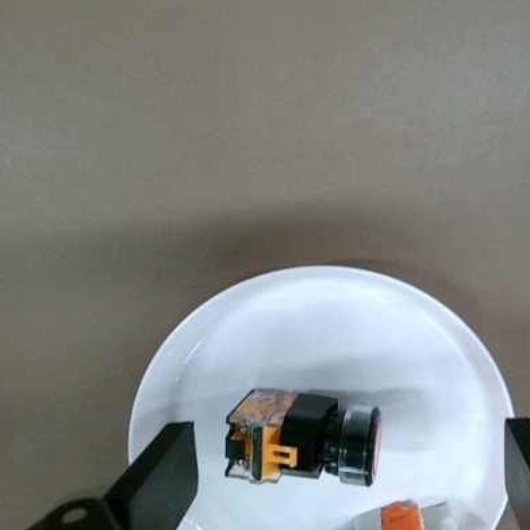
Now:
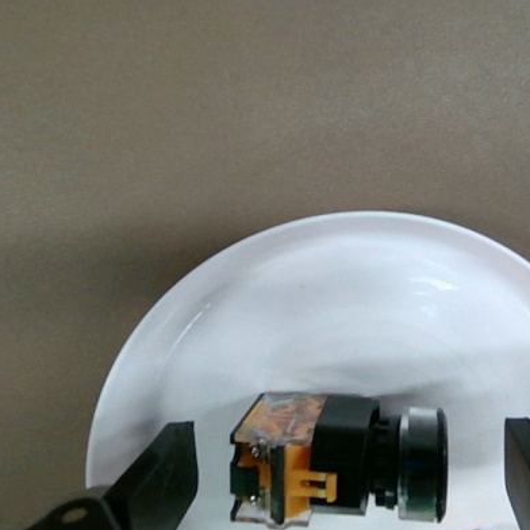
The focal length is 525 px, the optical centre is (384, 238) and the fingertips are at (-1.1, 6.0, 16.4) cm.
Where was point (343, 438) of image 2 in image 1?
[303, 424]
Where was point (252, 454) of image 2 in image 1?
[240, 432]
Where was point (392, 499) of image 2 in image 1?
[335, 468]
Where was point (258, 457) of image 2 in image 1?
[245, 434]
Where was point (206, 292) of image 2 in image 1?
[215, 316]
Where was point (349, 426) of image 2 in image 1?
[309, 416]
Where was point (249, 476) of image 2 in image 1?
[238, 446]
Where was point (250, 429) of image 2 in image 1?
[241, 414]
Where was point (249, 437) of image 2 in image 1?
[239, 420]
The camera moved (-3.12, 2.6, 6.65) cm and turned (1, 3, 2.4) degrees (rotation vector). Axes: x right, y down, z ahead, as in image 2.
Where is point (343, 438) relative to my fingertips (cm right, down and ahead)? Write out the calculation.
In image 1: (303, 424)
Lens distortion: small
Without the rotation = (303, 424) rotated by (-1, -3, -2.4) degrees = (282, 440)
Disparity in x = 282 - 343 = -61 px
Pixels from centre = 282 - 384 = -102 px
Depth = (focal length * move right - pixels from centre * move ahead) / disparity = (525 * (-3.12) - (-102) * 6.65) / (-61) = (-1638 - (-678.3)) / (-61) = -959.7 / (-61) = 15.7 cm
Right of the camera = (x - centre x) * depth / focal length = (343 - 384) * 15.7 / 525 = -1.2 cm
Down from the camera = (y - centre y) * depth / focal length = (438 - 238) * 15.7 / 525 = 6.0 cm
From the fingertips = (right, down, depth) - fingertips = (-1.2, 6.0, 15.7) - (-1.1, 6.0, 16.4) = (-0.1, 0.0, -0.7) cm
Between the fingers? yes
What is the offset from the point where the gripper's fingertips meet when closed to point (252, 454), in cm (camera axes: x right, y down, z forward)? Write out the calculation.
In image 1: (240, 432)
Lens distortion: small
Without the rotation = (240, 432) rotated by (-1, -3, -2.4) degrees = (218, 452)
Disparity in x = 218 - 252 = -34 px
Pixels from centre = 218 - 384 = -166 px
Depth = (focal length * move right - pixels from centre * move ahead) / disparity = (525 * (-3.12) - (-166) * 6.65) / (-34) = (-1638 - (-1103.9)) / (-34) = -534.1 / (-34) = 15.7 cm
Right of the camera = (x - centre x) * depth / focal length = (252 - 384) * 15.7 / 525 = -3.9 cm
Down from the camera = (y - centre y) * depth / focal length = (454 - 238) * 15.7 / 525 = 6.5 cm
From the fingertips = (right, down, depth) - fingertips = (-3.9, 6.5, 15.7) - (-1.1, 6.0, 16.4) = (-2.8, 0.5, -0.7) cm
Between the fingers? maybe
